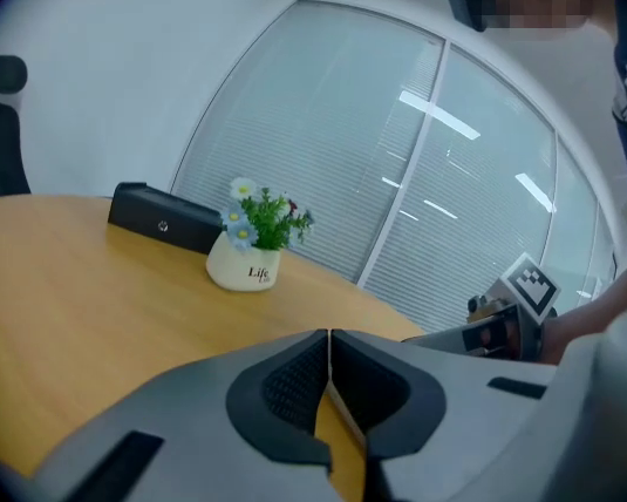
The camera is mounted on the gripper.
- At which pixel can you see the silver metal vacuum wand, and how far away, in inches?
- Not in view
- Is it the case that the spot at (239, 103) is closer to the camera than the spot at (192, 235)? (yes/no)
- No
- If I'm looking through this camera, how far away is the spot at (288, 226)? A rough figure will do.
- 11 inches
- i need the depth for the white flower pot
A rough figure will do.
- 11 inches
